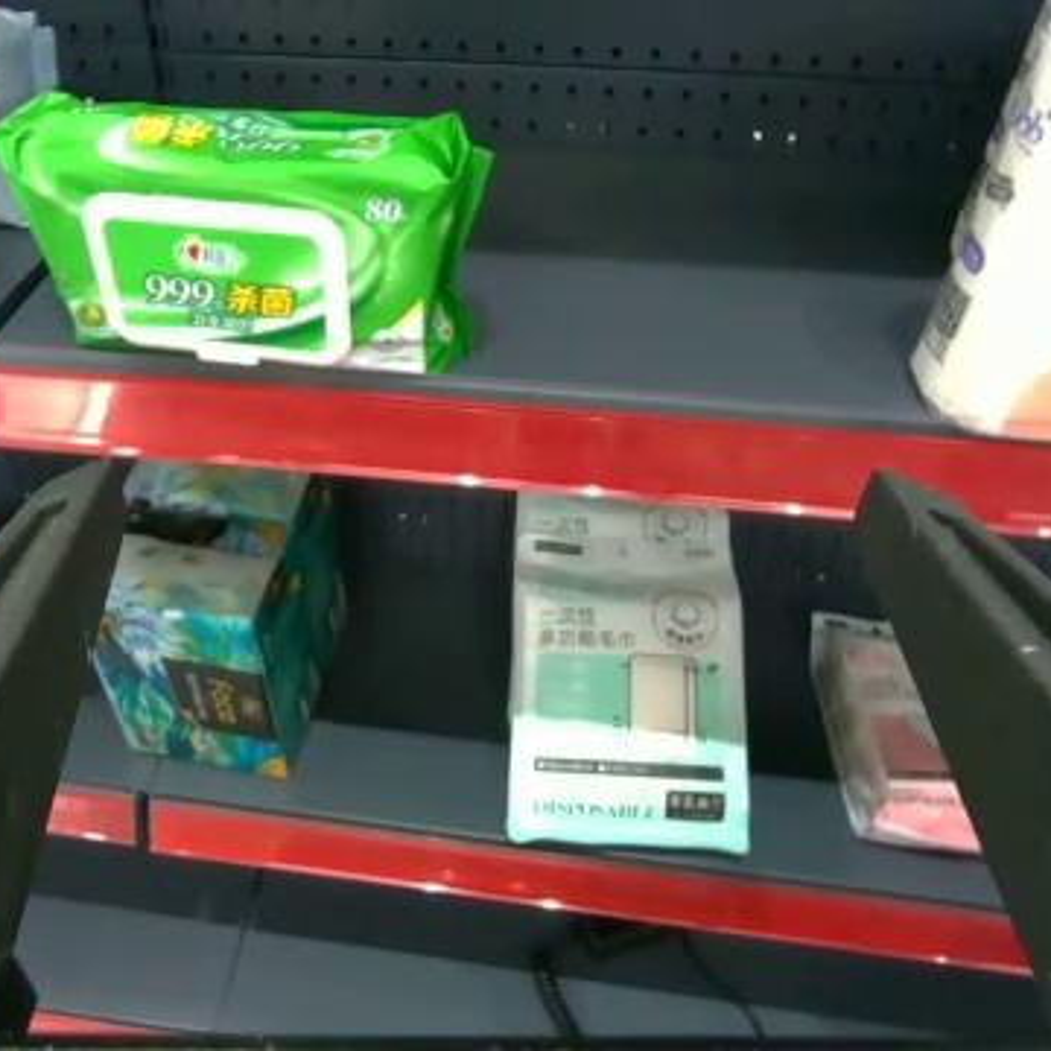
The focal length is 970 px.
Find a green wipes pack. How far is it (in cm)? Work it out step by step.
Position in the image: (246, 232)
Opposite edges: (34, 222), (463, 245)
Size in pixels = √((463 - 34)² + (245 - 222)²) = 430 px
Actual size ≈ 18.1 cm
Depth = focal length × actual size / size in pixels = 970 × 18.1 / 430 = 40.8 cm
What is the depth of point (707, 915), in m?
0.684
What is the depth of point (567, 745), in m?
0.687
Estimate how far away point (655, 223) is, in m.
0.565
